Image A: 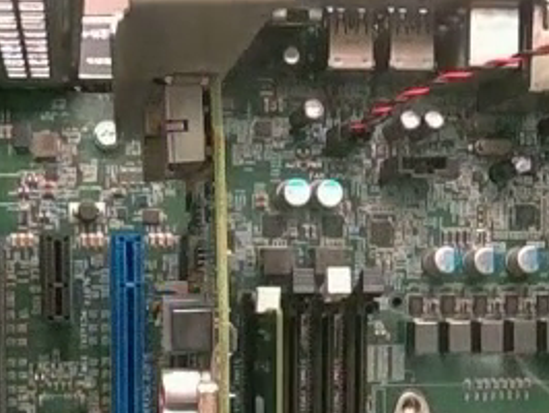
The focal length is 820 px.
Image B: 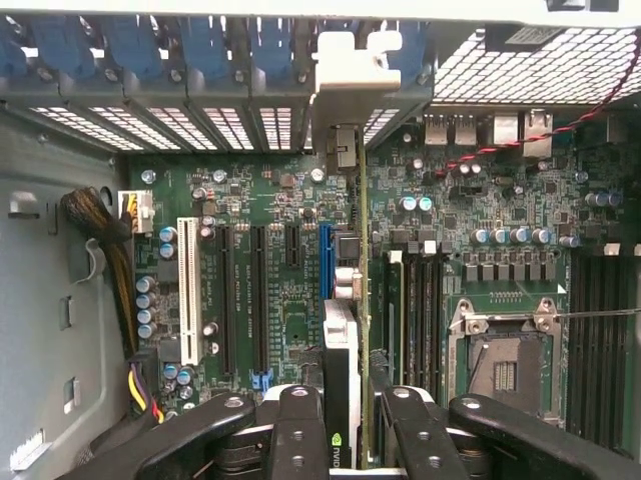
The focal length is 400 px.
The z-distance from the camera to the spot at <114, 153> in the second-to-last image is 242 mm.
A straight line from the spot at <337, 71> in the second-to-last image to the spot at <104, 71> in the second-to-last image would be 66 mm long.
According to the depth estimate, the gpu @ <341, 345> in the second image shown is 129 mm from the camera.
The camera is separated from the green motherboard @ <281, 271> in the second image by 242 mm.
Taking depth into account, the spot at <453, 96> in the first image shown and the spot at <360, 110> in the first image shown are 28 mm apart.
